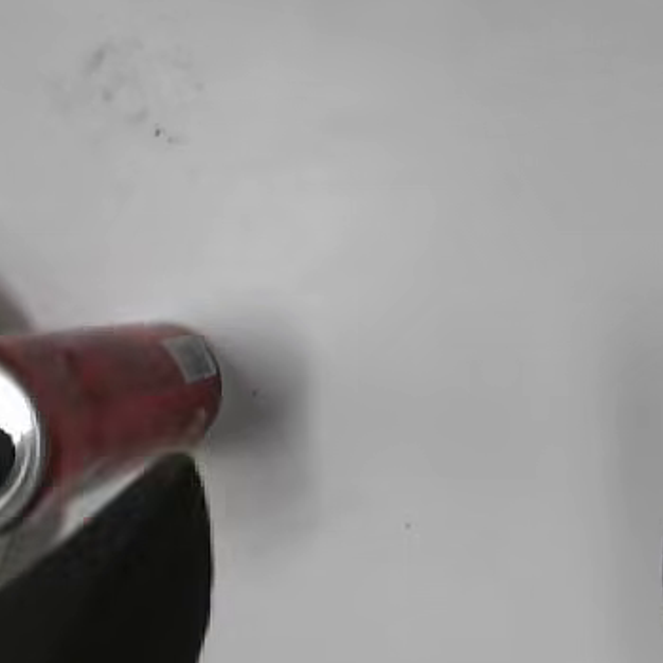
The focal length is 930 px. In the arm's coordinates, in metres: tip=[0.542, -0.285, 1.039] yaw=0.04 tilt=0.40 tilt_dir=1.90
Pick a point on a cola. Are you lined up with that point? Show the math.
Cola: pixel (48, 413)
Where the gripper would land: (507, 366)
Offset right in the picture ≈ -0.119 m
Offset up in the picture ≈ -0.002 m
Picture right, in the arm's axes = (cos(yaw), sin(yaw)) = (cos(0.04), sin(0.04)) = (0.999, 0.040)
Picture up, in the arm's axes = (-sin(yaw), cos(yaw)) = (-0.040, 0.999)
Move = offset right × picture right + offset up × picture up = -0.119 × (0.999, 0.040) + (-0.002) × (-0.040, 0.999) = (-0.119, -0.007) m
Goal = tip + move = (0.542, -0.285) + (-0.119, -0.007) = (0.423, -0.292) m
Distance to move = √((-0.119)² + (-0.007)²) = 0.119 m
Lined up (within 0.02 m)? 0.119 ≥ 0.02, so no
